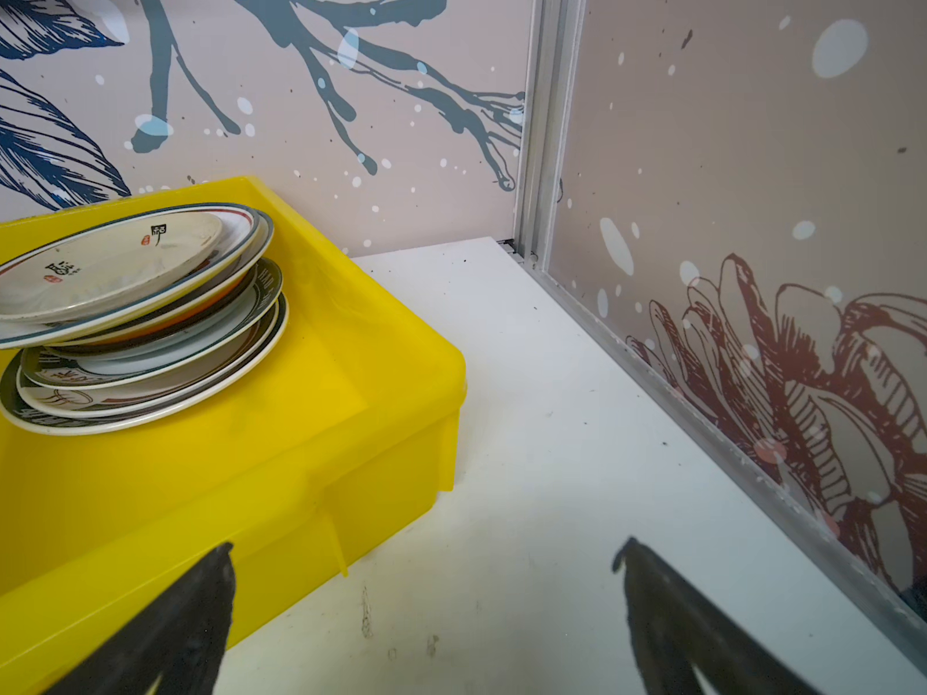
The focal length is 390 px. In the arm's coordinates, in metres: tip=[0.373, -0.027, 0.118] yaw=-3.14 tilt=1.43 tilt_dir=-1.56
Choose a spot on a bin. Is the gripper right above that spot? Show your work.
Bin: pixel (298, 481)
Where the gripper would land: below the picture
Gap right in the picture ~ -0.043 m
Gap up in the picture ~ 0.033 m
Picture right, in the arm's axes = (cos(yaw), sin(yaw)) = (cos(-3.14), sin(-3.14)) = (-1.000, -0.002)
Picture up, in the arm's axes = (-sin(yaw), cos(yaw)) = (0.002, -1.000)
Move = gap right * picture right + gap up * picture up = -0.043 * (-1.000, -0.002) + 0.033 * (0.002, -1.000) = (0.043, -0.033) m
Target = tip + move = (0.373, -0.027) + (0.043, -0.033) = (0.416, -0.060) m
Length of the move = sqrt(0.043**2 + (-0.033)**2) = 0.054 m
Lined up (within 0.02 m)? 0.054 >= 0.02, so no
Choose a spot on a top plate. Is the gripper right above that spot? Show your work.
Top plate: pixel (105, 271)
Where the gripper would land: below the picture
Gap right in the picture ~ -0.253 m
Gap up in the picture ~ 0.232 m
Picture right, in the arm's axes = (cos(yaw), sin(yaw)) = (cos(-3.14), sin(-3.14)) = (-1.000, -0.002)
Picture up, in the arm's axes = (-sin(yaw), cos(yaw)) = (0.002, -1.000)
Move = gap right * picture right + gap up * picture up = -0.253 * (-1.000, -0.002) + 0.232 * (0.002, -1.000) = (0.253, -0.231) m
Target = tip + move = (0.373, -0.027) + (0.253, -0.231) = (0.626, -0.258) m
Length of the move = sqrt(0.253**2 + (-0.231)**2) = 0.343 m
Lined up (within 0.02 m)? 0.343 >= 0.02, so no
